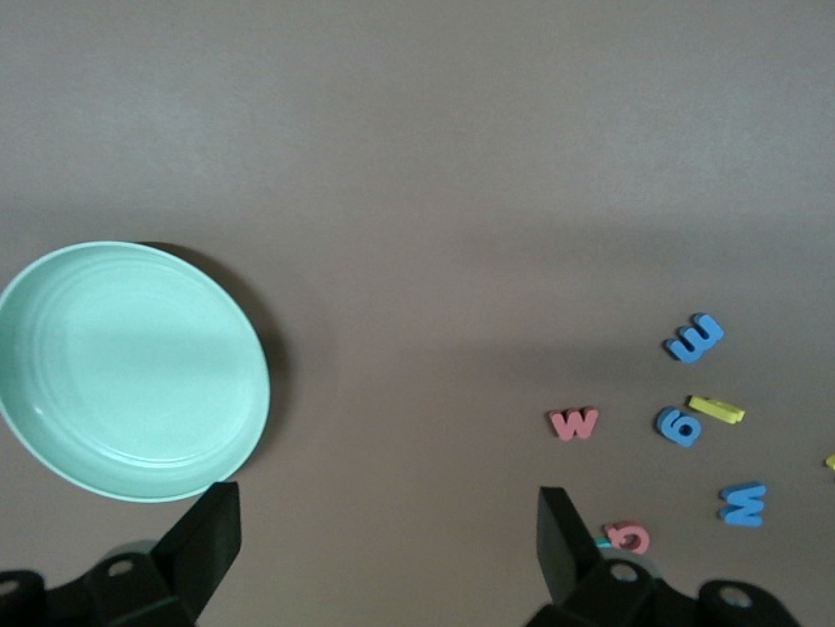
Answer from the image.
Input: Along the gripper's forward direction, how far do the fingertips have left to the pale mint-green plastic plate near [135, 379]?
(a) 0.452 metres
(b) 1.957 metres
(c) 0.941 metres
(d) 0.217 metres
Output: d
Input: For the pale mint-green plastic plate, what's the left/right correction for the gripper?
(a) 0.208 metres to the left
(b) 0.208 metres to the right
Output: a
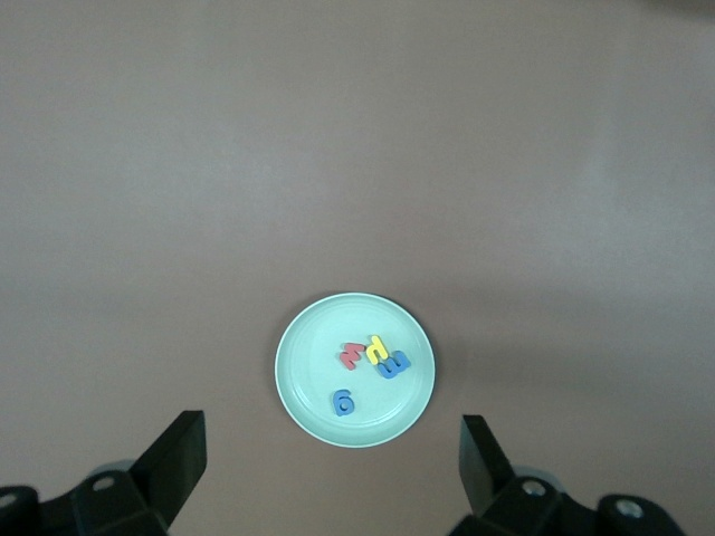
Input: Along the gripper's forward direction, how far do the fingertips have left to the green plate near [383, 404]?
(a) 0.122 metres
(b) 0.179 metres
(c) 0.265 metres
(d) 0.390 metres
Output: d
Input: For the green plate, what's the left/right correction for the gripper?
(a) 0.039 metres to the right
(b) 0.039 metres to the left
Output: a
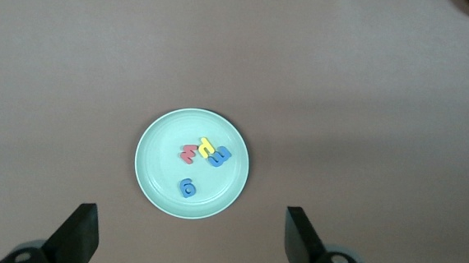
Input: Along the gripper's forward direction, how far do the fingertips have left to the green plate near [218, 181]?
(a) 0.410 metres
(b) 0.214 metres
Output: a
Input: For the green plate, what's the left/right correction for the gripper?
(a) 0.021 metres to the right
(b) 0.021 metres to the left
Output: a
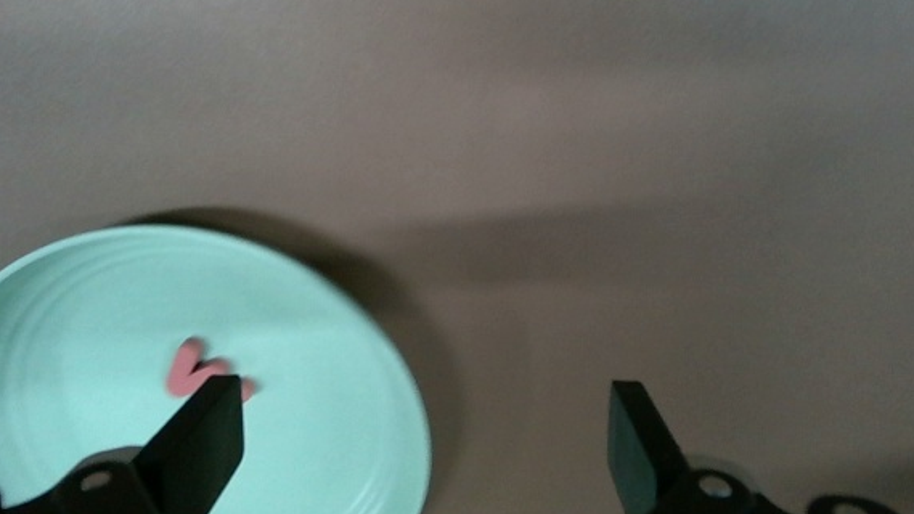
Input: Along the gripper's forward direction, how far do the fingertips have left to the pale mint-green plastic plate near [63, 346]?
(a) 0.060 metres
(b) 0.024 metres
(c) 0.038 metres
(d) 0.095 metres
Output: d
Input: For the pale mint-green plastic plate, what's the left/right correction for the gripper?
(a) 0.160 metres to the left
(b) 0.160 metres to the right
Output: a
